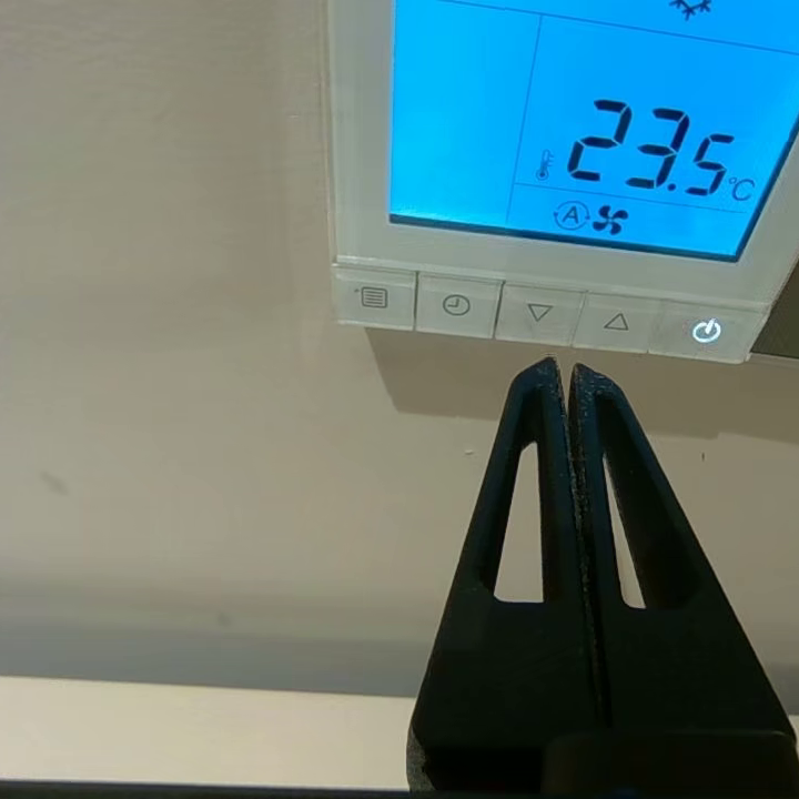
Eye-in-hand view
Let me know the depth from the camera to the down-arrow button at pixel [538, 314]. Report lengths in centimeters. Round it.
14 cm

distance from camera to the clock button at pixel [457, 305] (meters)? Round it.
0.14 m

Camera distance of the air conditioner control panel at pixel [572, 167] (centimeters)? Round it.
12 cm

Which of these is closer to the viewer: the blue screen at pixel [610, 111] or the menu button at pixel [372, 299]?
The blue screen

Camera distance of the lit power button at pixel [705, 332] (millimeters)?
148 mm

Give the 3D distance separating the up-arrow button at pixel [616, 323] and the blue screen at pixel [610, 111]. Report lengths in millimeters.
44 mm

